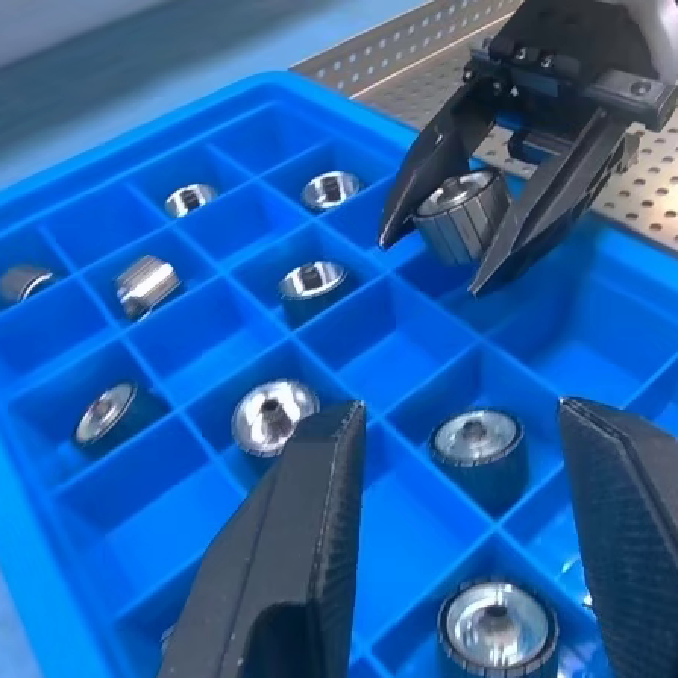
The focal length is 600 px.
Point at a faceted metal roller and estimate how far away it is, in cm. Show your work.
Pixel: (458, 219)
Edge pixels: (432, 248), (504, 182)
Apparent size = √((504 − 432)² + (248 − 182)²) = 98 px
Actual size ≈ 3.4 cm
Depth = focal length × actual size / apparent size = 600 × 3.4 / 98 = 20.8 cm
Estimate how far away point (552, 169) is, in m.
0.198
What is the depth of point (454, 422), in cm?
22.4
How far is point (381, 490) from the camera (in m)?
0.228
